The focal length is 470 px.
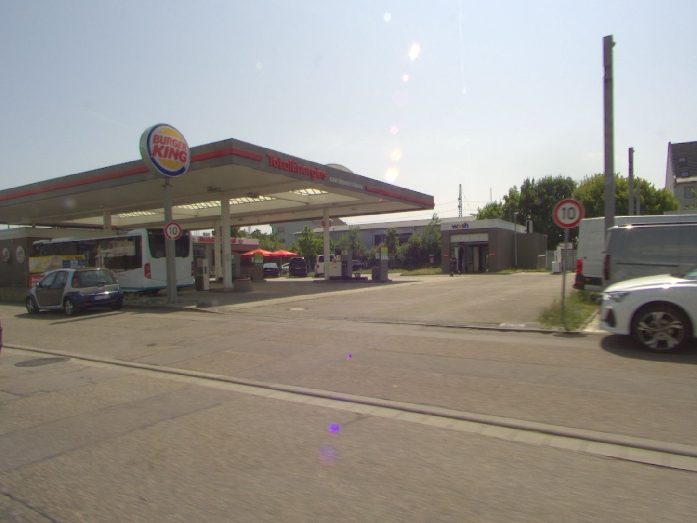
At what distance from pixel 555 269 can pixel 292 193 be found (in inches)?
818

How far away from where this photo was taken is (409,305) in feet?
47.8

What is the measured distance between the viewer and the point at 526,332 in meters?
9.26

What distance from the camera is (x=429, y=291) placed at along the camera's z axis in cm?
2053

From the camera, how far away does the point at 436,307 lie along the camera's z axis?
13.9 m

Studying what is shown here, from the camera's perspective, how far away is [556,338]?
8582 millimetres

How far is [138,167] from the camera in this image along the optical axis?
20.8 m

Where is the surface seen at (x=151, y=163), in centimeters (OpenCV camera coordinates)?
(-683, -325, 1671)

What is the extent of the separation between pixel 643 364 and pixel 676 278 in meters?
1.65

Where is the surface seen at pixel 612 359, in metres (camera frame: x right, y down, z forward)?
(3.87, 1.38, 6.78)

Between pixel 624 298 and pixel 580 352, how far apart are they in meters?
1.07

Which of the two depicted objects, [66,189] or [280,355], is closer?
[280,355]

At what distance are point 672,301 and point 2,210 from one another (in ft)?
122

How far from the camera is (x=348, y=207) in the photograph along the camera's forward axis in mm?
31388

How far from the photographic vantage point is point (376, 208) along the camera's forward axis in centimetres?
3411

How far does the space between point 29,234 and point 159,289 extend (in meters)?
20.0

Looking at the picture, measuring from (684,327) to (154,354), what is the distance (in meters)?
8.63

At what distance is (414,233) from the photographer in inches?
2927

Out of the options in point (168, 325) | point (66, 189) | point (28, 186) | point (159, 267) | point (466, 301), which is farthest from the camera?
point (28, 186)

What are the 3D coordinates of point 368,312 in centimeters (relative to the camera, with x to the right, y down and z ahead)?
(56, 135, 1301)

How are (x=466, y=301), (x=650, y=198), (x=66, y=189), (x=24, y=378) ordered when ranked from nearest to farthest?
1. (x=24, y=378)
2. (x=466, y=301)
3. (x=66, y=189)
4. (x=650, y=198)

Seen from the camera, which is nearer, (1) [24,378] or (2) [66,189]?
(1) [24,378]

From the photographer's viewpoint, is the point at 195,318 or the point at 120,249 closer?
the point at 195,318
